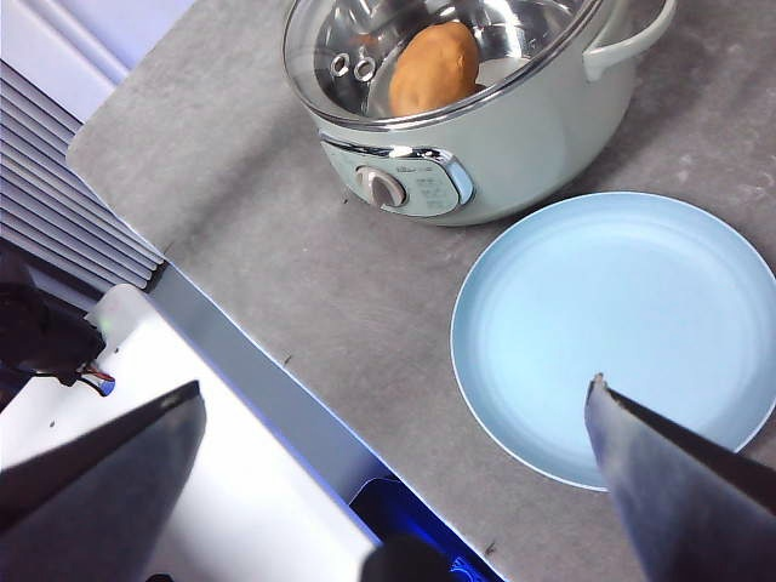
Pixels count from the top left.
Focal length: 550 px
Along the camera's viewing axis, the light-blue plate seen at (634,287) is 14.6 inches out.
For a straight-on approach to the handle seen at (599,57), shift the end effector 4.7 inches to the right and 3.3 inches up.
The fingertips would come level with the handle seen at (599,57) after a forward move of 9.3 inches.
